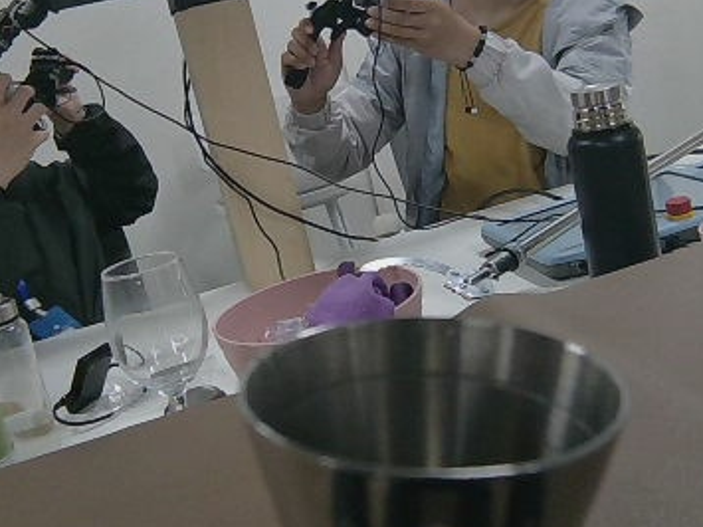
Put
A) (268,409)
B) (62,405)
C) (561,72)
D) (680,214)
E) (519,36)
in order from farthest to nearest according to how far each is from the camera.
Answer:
(519,36) > (561,72) > (680,214) > (62,405) > (268,409)

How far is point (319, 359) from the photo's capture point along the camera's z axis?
252 mm

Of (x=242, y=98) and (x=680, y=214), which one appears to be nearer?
(x=680, y=214)

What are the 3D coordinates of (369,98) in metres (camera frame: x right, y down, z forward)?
(0.034, -0.313, 1.725)

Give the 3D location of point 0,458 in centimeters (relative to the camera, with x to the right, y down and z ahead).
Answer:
(-26.0, 14.4, 69.3)

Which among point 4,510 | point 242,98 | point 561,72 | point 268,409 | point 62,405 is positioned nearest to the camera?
point 268,409

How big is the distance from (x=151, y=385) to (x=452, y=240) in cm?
67.2

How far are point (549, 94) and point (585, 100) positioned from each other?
476 millimetres

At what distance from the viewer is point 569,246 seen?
1059 mm

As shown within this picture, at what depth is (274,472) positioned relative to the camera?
0.214m

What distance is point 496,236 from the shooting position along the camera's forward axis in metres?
1.181

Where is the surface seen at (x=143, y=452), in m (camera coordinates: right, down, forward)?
(-0.134, 0.121, 0.602)

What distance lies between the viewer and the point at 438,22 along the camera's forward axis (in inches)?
50.42

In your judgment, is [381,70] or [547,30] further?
[381,70]

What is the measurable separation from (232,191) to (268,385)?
1008 mm

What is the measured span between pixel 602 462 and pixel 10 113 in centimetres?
120.5

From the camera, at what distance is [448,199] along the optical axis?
170.4cm

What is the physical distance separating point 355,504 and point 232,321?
700mm

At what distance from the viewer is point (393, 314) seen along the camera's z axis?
0.755 meters

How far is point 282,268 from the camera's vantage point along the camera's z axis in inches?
49.47

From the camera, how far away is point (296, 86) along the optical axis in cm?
145.0

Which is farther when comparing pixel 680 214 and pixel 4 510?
pixel 680 214
